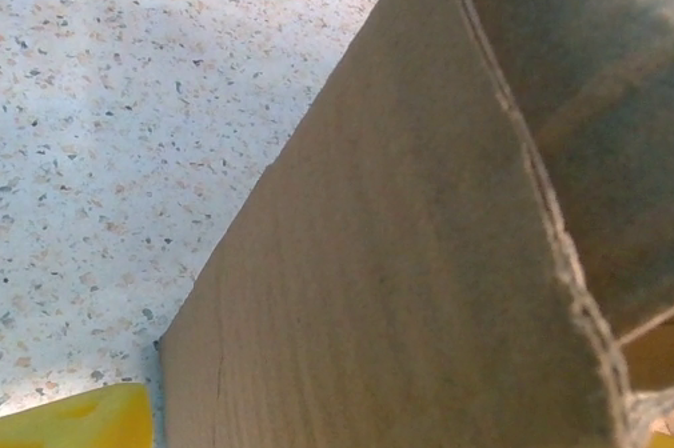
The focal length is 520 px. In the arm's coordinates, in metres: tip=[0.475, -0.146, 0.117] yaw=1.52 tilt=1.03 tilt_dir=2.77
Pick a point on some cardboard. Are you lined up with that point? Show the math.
Cardboard: pixel (522, 75)
Where the gripper would land if lowered straight down: (257, 425)
Offset right in the picture: about -0.008 m (as if seen from straight overhead; perspective puts the point's pixel right of the landing spot)
Offset up in the picture: about 0.025 m
Picture right, in the arm's axes = (cos(yaw), sin(yaw)) = (cos(1.52), sin(1.52)) = (0.051, 0.999)
Picture up, in the arm's axes = (-sin(yaw), cos(yaw)) = (-0.999, 0.051)
Move = offset right * picture right + offset up * picture up = -0.008 * (0.051, 0.999) + 0.025 * (-0.999, 0.051) = (-0.025, -0.007) m
Target = tip + move = (0.475, -0.146) + (-0.025, -0.007) = (0.450, -0.153) m
Length of the move = sqrt((-0.025)^2 + (-0.007)^2) = 0.026 m
Lined up (within 0.02 m)? 0.026 >= 0.02, so no
